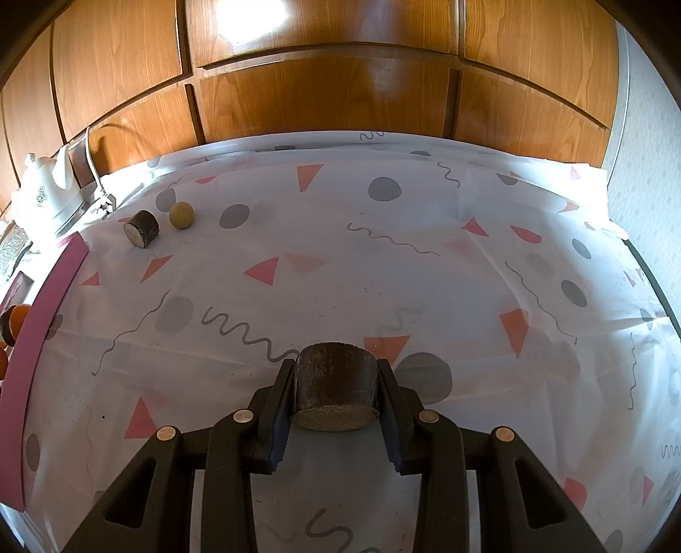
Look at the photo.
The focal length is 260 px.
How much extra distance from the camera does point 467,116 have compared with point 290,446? 186 mm.
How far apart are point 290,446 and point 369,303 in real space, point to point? 88 mm.
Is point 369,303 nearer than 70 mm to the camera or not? No.
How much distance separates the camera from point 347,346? 102 mm.
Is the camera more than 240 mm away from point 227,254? No.
